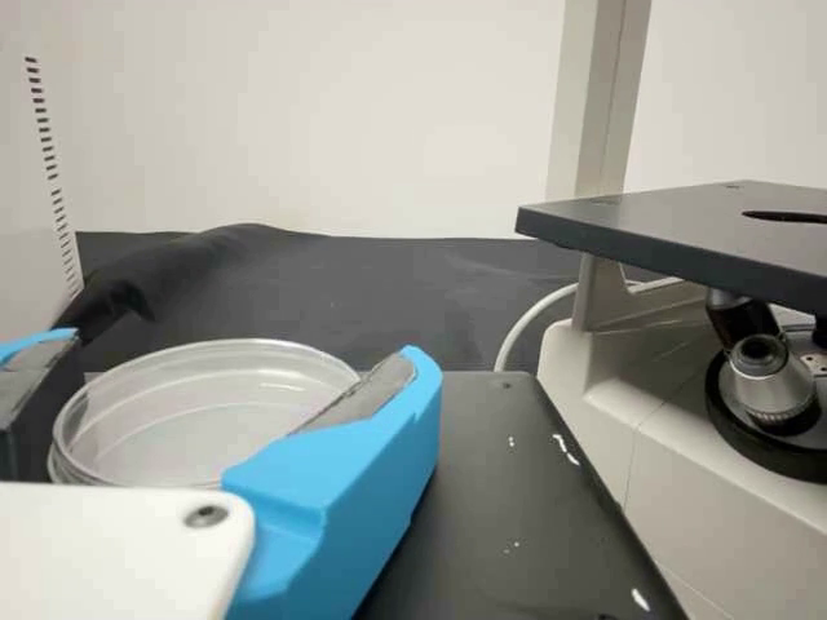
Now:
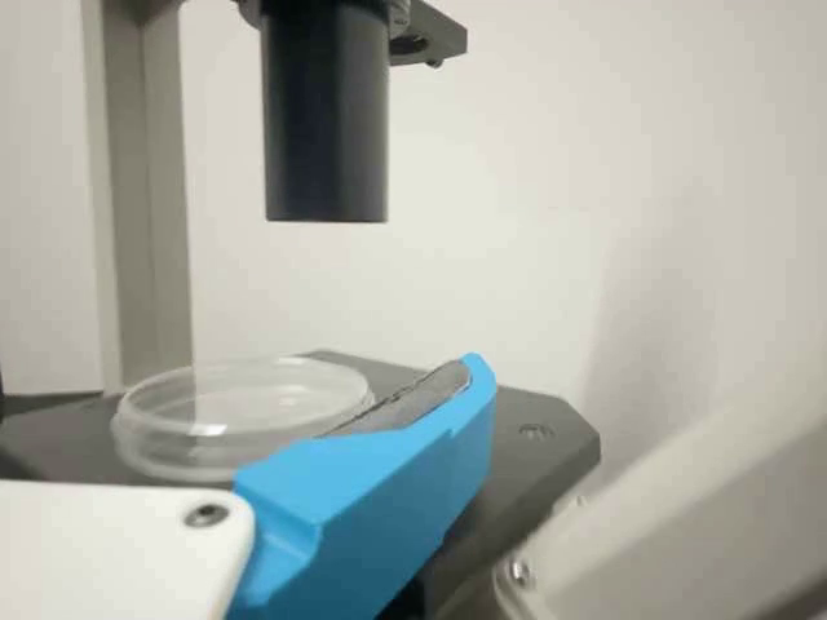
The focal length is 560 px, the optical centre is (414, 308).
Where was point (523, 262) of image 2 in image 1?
out of view
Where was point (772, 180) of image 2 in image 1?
out of view
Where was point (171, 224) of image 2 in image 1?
[622, 109]
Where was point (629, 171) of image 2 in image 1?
out of view
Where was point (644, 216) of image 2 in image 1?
out of view
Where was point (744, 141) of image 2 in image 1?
out of view
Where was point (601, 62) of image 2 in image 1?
out of view
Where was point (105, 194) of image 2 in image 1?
[579, 74]
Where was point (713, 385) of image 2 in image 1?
out of view
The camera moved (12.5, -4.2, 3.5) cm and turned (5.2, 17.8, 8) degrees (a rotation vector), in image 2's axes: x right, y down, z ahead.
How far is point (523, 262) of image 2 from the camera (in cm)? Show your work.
In image 1: out of view, so can't triangulate
Depth ≈ 40.2 cm
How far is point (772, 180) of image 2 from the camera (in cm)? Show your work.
In image 1: out of view, so can't triangulate
Depth ≈ 30.0 cm
